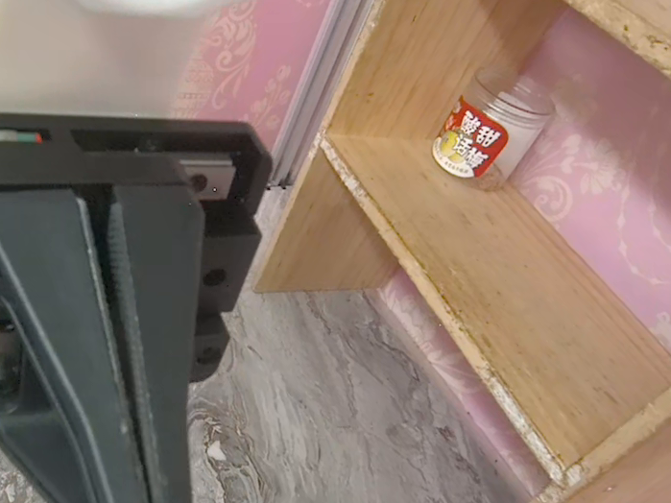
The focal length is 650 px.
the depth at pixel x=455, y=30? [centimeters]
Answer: About 70.2 cm
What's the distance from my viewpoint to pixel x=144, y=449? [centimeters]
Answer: About 11.0 cm
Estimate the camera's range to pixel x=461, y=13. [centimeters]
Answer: About 69.4 cm
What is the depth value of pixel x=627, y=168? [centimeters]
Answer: About 71.7 cm
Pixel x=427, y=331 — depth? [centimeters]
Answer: About 88.9 cm
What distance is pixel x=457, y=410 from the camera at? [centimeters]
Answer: About 82.6 cm
